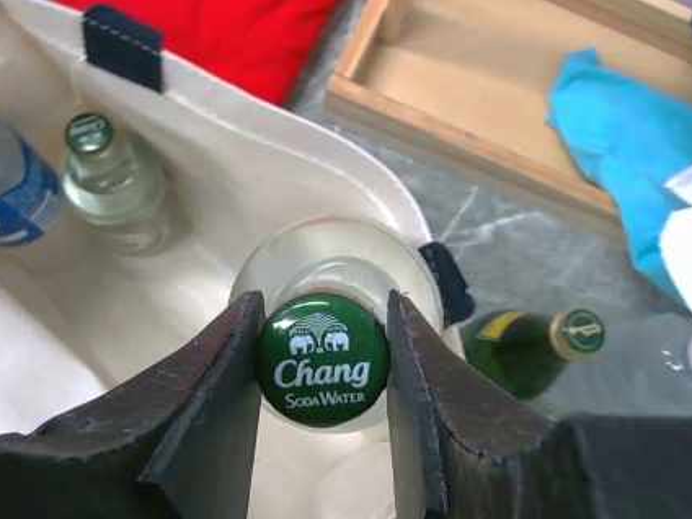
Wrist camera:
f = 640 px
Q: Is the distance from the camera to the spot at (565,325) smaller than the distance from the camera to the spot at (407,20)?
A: yes
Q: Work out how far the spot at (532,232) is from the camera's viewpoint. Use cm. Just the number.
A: 57.0
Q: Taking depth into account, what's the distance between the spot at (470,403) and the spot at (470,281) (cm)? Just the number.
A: 47.5
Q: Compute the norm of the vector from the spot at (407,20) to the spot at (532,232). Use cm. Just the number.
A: 23.3
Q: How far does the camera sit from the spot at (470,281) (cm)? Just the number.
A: 55.1
